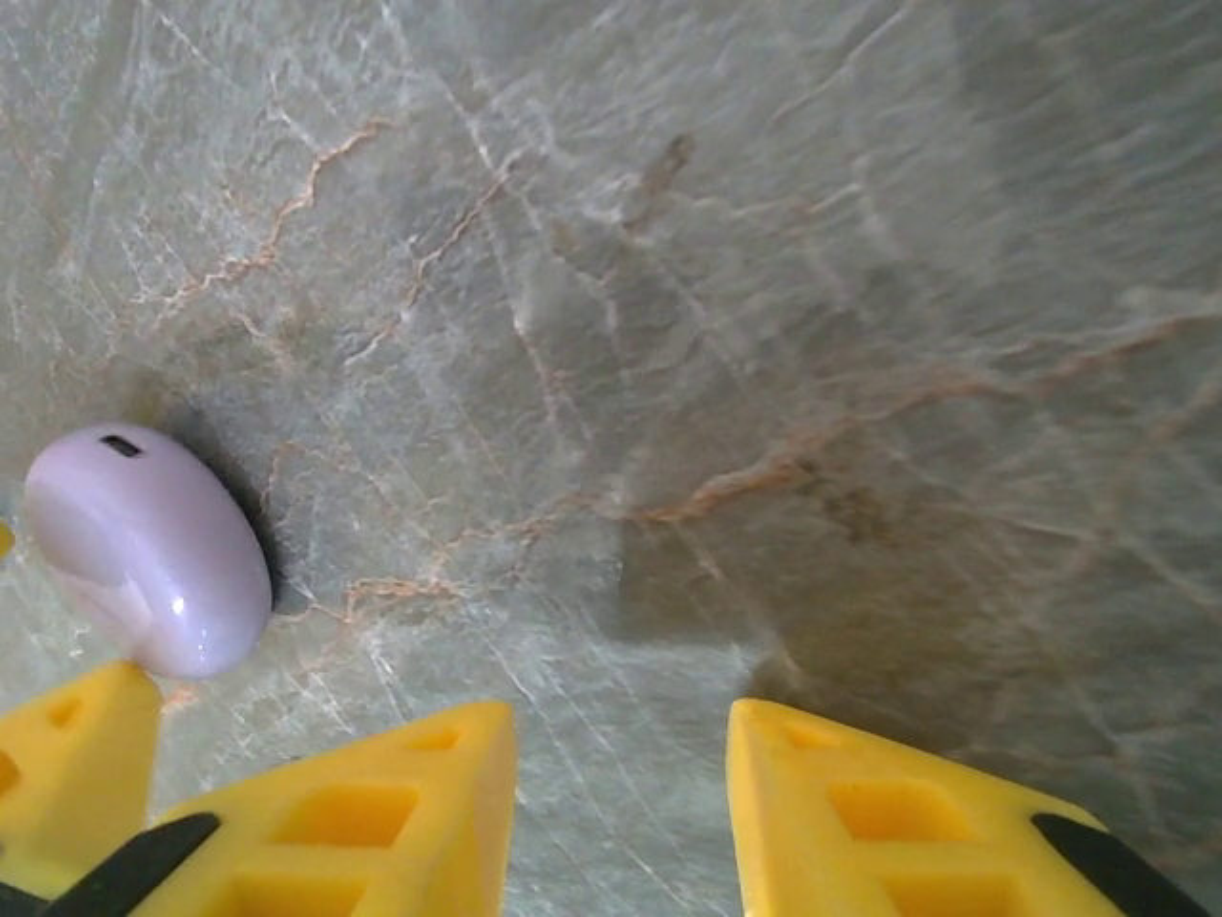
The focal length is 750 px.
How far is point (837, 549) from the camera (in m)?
0.08
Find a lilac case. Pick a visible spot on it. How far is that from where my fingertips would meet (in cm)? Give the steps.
Where the fingertips would meet: at (621, 733), depth ≈ 9.3 cm
Lilac case: at (146, 543), depth ≈ 11.8 cm
Ahead = object depth - fingertip depth = 11.8 - 9.3 = 2.5 cm
Right of the fingertips ≈ -7.6 cm
Down from the fingertips ≈ -2.1 cm
Straight-line distance = √(ahead² + right² + down²) = √(2.5² + (-7.6)² + (-2.1)²) = 8.3 cm
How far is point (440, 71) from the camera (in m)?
0.08
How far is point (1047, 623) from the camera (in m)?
0.07
